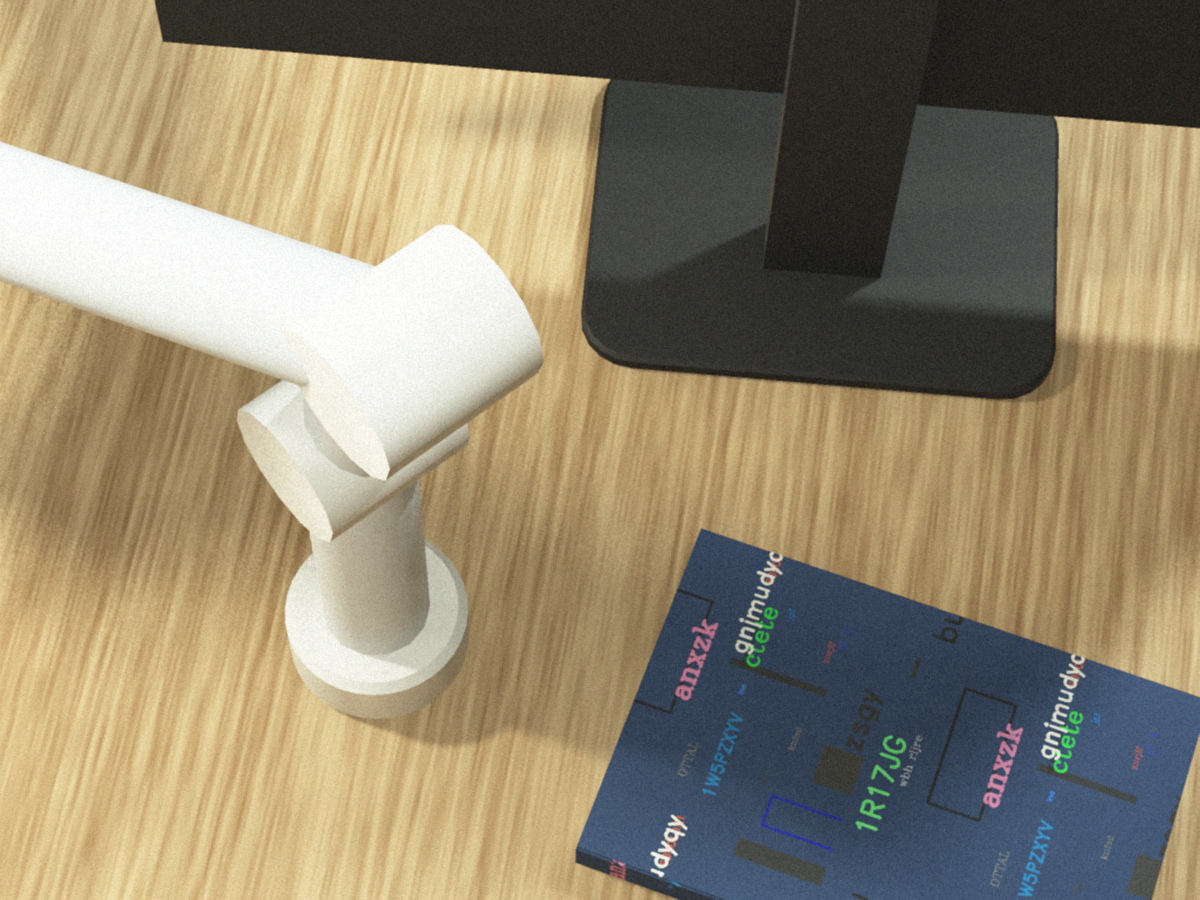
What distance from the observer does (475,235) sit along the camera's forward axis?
132.5cm

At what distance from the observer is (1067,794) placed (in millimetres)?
1183

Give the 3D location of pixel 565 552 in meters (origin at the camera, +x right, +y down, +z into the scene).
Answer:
(-0.015, 0.046, 1.250)

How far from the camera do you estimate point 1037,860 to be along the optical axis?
116.9 centimetres

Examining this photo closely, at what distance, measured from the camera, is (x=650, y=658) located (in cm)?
120.8

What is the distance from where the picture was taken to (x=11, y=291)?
1.307 meters

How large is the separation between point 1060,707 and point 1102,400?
0.539 ft

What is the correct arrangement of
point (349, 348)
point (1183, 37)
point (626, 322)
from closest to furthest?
point (349, 348), point (1183, 37), point (626, 322)

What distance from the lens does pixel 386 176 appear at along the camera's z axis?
52.74 inches

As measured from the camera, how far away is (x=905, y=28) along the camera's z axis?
1134 millimetres

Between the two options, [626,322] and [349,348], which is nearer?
[349,348]

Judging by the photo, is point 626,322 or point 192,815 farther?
point 626,322

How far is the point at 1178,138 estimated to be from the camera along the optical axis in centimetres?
135.8

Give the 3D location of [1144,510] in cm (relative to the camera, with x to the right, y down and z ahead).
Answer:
(24.6, 2.7, 126.5)

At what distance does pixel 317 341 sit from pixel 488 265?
6.1 centimetres

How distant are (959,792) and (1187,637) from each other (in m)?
0.136

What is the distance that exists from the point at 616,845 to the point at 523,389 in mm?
230
